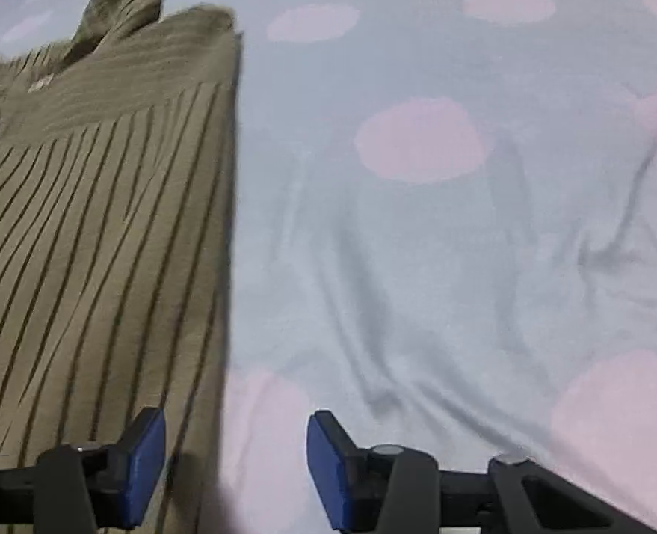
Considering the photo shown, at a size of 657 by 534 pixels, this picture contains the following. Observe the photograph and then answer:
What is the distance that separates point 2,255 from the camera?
256mm

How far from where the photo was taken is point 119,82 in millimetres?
346

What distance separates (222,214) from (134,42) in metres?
0.21

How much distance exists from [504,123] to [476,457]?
0.17 m

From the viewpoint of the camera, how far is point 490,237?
22.1cm

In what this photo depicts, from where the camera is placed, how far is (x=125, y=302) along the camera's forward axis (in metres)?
0.21

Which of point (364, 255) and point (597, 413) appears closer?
point (597, 413)

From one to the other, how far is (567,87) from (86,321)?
0.895 ft

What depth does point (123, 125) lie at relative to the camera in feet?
1.02

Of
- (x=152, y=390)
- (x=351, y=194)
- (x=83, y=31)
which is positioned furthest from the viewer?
(x=83, y=31)

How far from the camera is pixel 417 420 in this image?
0.17 metres

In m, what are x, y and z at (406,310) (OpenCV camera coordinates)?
(0.029, 0.016, 0.204)

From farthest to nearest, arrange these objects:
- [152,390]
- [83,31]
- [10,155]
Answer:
[83,31] → [10,155] → [152,390]

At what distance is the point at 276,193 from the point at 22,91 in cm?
25.4

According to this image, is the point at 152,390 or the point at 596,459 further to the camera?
the point at 152,390

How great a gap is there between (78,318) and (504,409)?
0.16 metres

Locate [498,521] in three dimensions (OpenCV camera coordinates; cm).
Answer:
(2.7, 3.8, 7.6)

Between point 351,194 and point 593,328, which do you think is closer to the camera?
point 593,328

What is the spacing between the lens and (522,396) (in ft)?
0.57

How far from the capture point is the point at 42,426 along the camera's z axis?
175 millimetres

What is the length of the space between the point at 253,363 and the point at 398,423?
2.30 inches

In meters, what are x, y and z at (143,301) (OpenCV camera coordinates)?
(-0.074, 0.014, 0.215)

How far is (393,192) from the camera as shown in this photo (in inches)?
9.78
